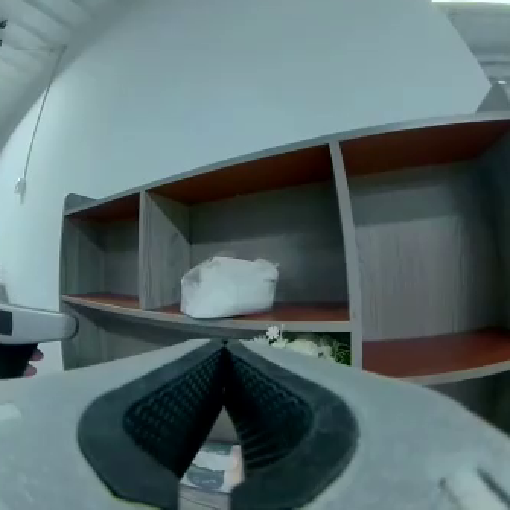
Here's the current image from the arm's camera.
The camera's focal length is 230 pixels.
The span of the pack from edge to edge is 80 mm.
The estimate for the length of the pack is 128 mm.
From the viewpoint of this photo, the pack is 290 mm away.
